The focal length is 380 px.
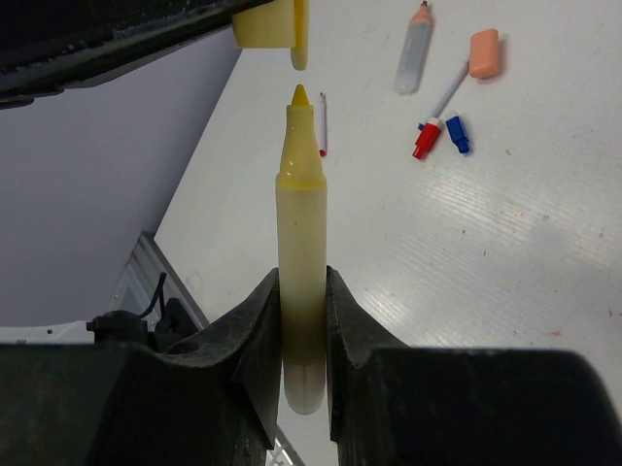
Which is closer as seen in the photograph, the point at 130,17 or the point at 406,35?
the point at 130,17

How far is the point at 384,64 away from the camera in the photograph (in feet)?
1.414

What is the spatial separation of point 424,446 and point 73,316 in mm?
857

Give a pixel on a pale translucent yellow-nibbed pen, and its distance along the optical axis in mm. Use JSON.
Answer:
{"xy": [301, 214], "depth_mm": 102}

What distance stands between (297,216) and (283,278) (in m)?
0.021

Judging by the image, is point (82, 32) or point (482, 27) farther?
point (482, 27)

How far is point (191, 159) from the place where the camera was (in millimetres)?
679

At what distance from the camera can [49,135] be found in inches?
22.45

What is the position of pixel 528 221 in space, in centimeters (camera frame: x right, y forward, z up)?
(16.5, 29.9, 0.7)

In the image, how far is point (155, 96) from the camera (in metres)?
0.639

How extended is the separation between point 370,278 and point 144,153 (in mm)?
495

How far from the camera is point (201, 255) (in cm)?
59.2

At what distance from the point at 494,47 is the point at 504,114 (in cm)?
6.1

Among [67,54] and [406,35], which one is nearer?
[67,54]

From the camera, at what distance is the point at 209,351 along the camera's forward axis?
0.071 meters

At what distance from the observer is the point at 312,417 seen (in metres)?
0.395

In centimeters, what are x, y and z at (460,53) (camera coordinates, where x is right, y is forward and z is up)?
(13.8, 37.1, 17.4)

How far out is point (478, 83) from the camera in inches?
13.81
